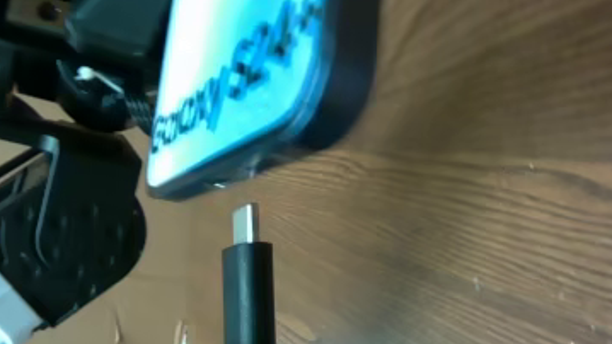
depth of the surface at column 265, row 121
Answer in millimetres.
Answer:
71
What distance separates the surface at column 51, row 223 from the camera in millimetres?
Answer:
221
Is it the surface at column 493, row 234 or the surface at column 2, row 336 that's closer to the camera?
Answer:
surface at column 2, row 336
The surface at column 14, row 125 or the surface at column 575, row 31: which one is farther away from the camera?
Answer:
surface at column 575, row 31
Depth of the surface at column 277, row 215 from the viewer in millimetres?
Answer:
580
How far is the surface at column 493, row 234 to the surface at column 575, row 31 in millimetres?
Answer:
110
